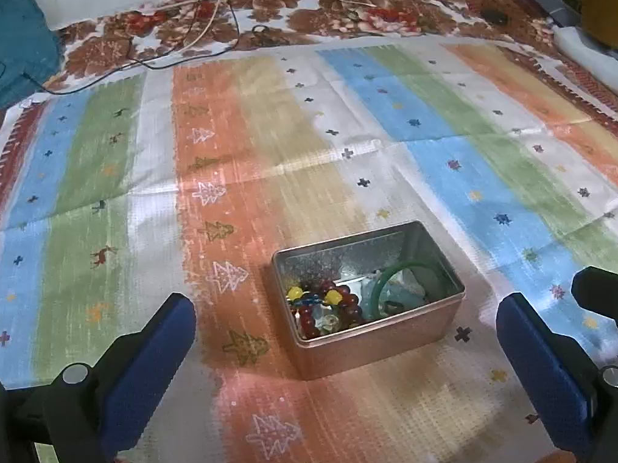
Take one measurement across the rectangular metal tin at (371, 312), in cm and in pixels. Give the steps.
Real size ≈ 11.1 cm
Endpoints: (353, 234), (382, 359)
Size in the image = √((382 − 353)² + (359 − 234)²) = 128 px
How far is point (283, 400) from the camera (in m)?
0.264
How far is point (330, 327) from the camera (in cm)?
32.3
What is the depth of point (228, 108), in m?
0.587
